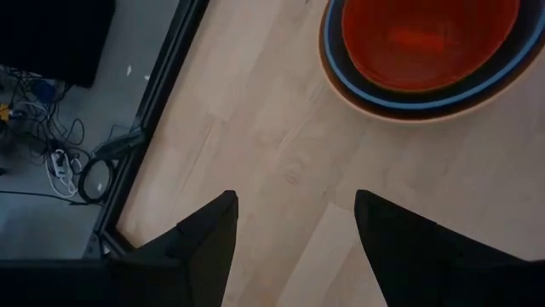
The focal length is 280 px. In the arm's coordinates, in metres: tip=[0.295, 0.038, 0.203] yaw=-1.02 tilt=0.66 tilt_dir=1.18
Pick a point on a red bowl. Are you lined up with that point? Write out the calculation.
Red bowl: at (426, 43)
Where the gripper would land if it went straight down: (364, 203)
Offset right in the picture ≈ 0.068 m
Offset up in the picture ≈ 0.145 m
Picture right, in the arm's axes = (cos(yaw), sin(yaw)) = (cos(-1.02), sin(-1.02)) = (0.523, -0.852)
Picture up, in the arm's axes = (-sin(yaw), cos(yaw)) = (0.852, 0.523)
Move = offset right × picture right + offset up × picture up = 0.068 × (0.523, -0.852) + 0.145 × (0.852, 0.523) = (0.159, 0.018) m
New position = tip + move = (0.295, 0.038) + (0.159, 0.018) = (0.454, 0.056) m
Distance to move = √(0.159² + 0.018²) = 0.160 m
Lined up (within 0.02 m)? 0.160 ≥ 0.02, so no
